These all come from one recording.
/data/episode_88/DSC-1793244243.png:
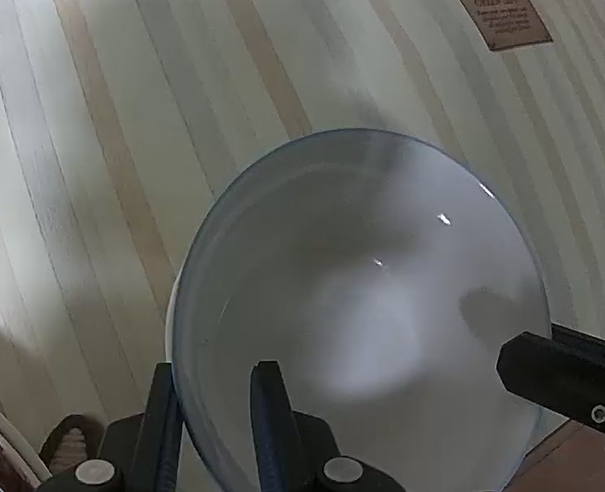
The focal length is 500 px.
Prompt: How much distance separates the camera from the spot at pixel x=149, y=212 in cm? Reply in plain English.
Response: The camera is 20.2 centimetres from the spot at pixel x=149, y=212.

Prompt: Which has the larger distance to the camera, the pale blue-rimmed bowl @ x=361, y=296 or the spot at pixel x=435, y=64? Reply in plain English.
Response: The spot at pixel x=435, y=64, by depth.

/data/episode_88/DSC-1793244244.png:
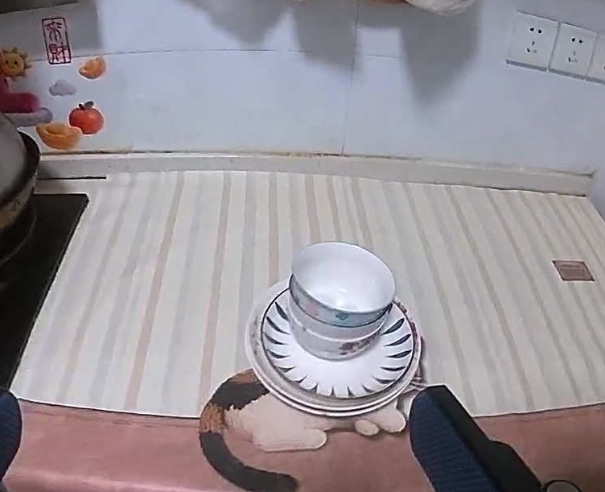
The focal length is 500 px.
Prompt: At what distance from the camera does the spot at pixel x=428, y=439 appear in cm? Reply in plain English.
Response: Roughly 10.8 centimetres from the viewpoint.

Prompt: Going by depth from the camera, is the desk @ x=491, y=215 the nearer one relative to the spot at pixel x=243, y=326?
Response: No

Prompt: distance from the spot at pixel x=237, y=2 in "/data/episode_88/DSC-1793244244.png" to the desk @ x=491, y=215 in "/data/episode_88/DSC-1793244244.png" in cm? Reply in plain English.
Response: They're about 55.5 centimetres apart.

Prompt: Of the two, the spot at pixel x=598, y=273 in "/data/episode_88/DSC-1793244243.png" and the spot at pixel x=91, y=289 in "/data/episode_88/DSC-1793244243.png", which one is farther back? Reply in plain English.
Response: The spot at pixel x=598, y=273 in "/data/episode_88/DSC-1793244243.png" lies farther out.

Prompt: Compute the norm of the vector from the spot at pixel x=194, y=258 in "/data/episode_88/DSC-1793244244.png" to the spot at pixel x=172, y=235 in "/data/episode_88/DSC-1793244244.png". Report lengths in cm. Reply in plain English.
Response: It comes to 6.1 centimetres.

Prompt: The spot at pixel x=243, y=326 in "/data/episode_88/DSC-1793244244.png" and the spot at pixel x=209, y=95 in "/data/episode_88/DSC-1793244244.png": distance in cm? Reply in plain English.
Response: I'd say 38.6 centimetres.

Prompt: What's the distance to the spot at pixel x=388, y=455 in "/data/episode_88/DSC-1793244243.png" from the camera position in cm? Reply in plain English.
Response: I'd estimate 15.1 centimetres.

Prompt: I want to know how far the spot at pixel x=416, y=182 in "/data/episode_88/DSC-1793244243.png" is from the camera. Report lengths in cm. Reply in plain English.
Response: 15.0 centimetres or so.

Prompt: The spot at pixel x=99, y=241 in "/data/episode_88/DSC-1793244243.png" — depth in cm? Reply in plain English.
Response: That's 19.4 centimetres.

